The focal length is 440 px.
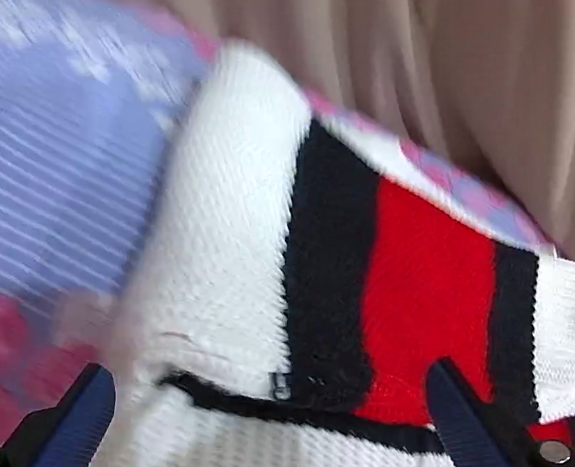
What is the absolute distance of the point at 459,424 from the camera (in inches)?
3.55

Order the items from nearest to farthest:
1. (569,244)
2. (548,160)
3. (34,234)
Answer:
(34,234), (548,160), (569,244)

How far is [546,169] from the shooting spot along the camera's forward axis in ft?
1.110

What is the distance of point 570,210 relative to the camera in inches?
14.20

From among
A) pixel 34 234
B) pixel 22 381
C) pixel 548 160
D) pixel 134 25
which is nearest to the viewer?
pixel 22 381

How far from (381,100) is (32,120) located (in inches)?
11.64

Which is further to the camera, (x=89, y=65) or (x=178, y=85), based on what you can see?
(x=178, y=85)

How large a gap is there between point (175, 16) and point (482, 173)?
332 millimetres

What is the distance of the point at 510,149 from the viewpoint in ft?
1.162

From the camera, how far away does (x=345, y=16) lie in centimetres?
32.4

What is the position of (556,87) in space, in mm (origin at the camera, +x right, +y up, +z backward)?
(206, 111, -276)

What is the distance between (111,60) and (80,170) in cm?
8.3

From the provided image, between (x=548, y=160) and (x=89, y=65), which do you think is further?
(x=548, y=160)

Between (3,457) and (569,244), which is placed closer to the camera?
(3,457)

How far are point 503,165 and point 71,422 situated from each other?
403mm

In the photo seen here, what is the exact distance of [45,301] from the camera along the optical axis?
15.1 centimetres

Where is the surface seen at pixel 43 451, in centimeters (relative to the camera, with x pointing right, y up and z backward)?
(-4.7, -4.3, -6.8)

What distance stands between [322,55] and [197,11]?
4.65 inches

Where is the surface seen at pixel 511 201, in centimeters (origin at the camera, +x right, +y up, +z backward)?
(23.1, 3.4, -41.0)

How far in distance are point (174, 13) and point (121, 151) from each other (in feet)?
0.707

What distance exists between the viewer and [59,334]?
14.8 cm

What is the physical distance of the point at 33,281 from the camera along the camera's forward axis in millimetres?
152

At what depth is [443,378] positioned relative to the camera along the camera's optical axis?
0.333 feet
